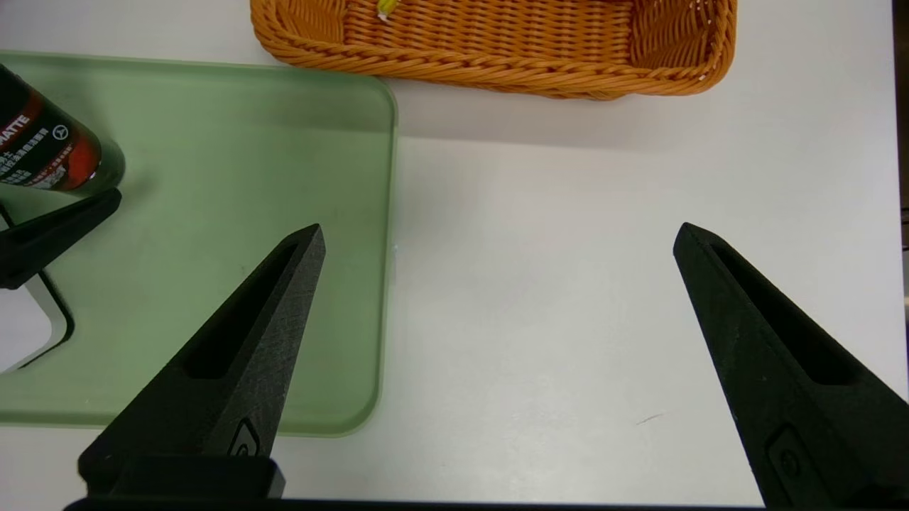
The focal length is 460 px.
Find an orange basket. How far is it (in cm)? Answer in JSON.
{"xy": [496, 68], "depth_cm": 27.9}
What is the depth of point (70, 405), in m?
0.32
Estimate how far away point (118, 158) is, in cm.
33.8
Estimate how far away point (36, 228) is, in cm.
24.7
